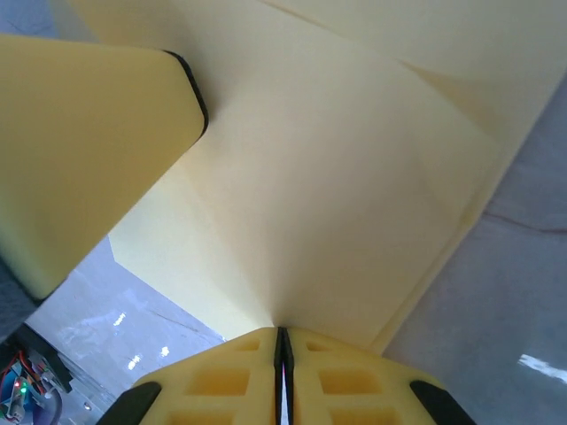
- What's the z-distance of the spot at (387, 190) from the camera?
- 56 millimeters
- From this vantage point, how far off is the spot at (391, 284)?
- 65 millimeters
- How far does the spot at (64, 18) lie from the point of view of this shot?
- 78 millimeters
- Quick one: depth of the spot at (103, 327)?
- 191 millimeters
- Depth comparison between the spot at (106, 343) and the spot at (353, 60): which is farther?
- the spot at (106, 343)
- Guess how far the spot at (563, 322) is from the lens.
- 51 millimeters
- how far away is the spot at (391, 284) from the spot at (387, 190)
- 20 millimeters
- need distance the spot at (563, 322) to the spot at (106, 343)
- 218 millimeters
